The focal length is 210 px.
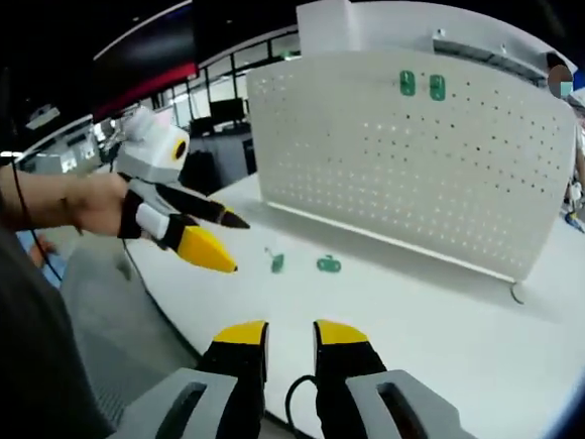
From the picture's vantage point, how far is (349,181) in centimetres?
41.9

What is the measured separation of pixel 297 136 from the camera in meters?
0.442

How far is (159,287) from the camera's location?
0.352 meters

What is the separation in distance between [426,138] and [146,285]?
59.4cm

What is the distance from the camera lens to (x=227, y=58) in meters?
3.602

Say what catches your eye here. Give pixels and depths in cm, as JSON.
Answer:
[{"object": "white table", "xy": [448, 326], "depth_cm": 23.1}]

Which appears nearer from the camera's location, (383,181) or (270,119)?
(383,181)

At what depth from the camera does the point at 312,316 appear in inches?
11.54

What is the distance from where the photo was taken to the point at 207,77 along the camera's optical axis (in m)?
4.087

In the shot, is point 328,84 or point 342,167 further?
point 342,167

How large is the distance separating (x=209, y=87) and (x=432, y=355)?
5.676 meters

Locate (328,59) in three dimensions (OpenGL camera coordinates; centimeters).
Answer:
(6.7, 29.7, -31.0)

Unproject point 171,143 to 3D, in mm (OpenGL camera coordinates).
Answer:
(-124, 79, -186)

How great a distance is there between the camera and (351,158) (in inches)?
15.44

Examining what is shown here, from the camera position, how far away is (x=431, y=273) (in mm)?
328

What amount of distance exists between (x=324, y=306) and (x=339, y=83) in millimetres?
384

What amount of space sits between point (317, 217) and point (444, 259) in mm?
312

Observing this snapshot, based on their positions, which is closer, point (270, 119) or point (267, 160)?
point (270, 119)
